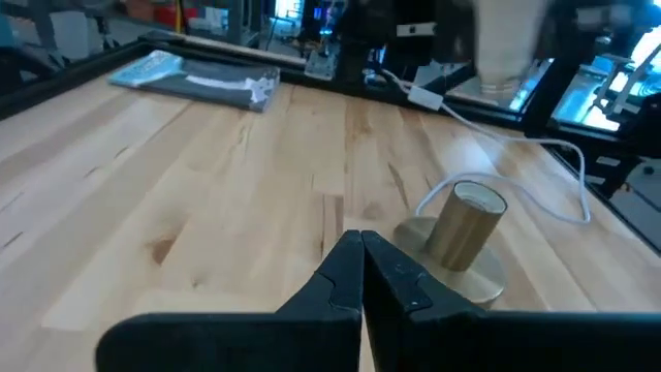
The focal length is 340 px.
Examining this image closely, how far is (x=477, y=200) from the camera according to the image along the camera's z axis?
0.245 m

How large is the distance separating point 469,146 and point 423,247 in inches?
11.52

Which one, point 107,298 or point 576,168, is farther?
point 576,168

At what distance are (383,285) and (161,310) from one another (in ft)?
0.623

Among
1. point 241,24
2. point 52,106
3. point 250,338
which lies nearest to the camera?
point 250,338

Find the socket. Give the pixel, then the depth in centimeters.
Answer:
(462,229), 25.1 centimeters

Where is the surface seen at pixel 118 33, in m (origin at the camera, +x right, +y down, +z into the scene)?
(-1.658, -1.200, 2.552)

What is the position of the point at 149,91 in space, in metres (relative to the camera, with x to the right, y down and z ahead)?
(-0.258, -0.137, 0.467)

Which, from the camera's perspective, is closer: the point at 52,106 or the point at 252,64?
the point at 52,106

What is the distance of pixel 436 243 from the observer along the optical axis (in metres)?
0.277

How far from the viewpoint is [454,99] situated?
2.093ft

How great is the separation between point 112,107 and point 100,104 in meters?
0.014

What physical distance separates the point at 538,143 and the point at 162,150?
61.3 centimetres

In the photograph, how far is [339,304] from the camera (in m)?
0.061

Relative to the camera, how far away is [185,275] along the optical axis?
0.234 metres

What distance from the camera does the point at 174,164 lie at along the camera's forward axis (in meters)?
0.338

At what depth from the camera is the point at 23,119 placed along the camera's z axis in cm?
35.1

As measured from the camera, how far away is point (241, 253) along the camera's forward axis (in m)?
0.261
